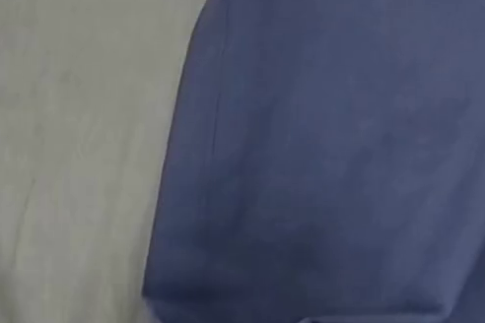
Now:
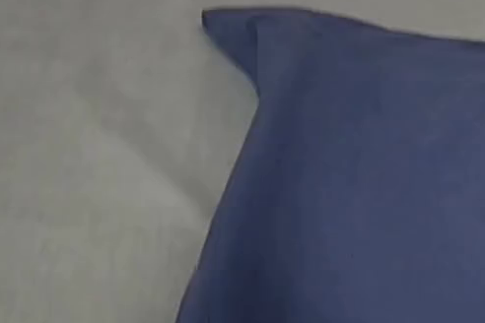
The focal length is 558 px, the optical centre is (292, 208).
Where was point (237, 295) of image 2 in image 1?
[253, 2]
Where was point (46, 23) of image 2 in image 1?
out of view
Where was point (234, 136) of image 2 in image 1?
out of view
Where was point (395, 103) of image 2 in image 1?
out of view
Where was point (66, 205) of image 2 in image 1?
out of view
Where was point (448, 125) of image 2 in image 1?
out of view
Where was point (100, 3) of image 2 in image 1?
out of view
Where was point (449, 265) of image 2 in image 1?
out of view
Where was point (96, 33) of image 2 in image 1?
out of view
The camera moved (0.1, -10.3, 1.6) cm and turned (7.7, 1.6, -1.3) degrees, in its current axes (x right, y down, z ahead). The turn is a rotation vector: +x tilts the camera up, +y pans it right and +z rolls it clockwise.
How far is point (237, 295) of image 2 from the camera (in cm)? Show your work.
In image 1: (253, 2)
Lens distortion: too large to triangulate
Depth ≈ 24.7 cm
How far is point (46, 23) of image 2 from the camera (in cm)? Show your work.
In image 1: out of view, so can't triangulate
Depth ≈ 36.6 cm
